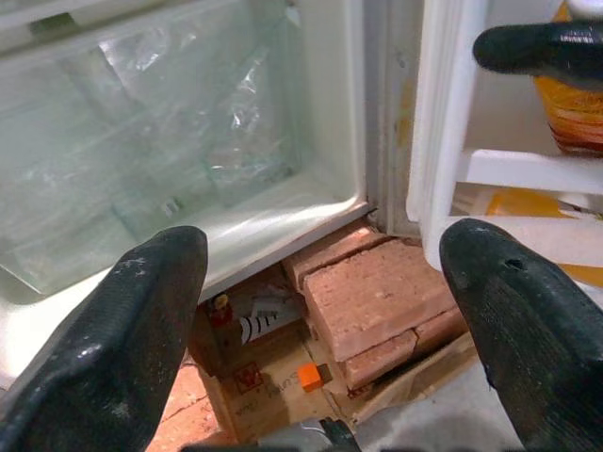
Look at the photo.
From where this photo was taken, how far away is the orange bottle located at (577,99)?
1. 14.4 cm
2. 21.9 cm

2

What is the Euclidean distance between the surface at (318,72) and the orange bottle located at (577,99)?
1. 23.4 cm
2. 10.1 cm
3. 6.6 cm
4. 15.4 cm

1

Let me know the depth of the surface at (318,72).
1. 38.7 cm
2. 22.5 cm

1

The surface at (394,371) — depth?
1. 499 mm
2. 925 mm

1

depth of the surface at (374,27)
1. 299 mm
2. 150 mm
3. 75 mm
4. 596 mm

1

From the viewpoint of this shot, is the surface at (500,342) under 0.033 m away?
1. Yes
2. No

2

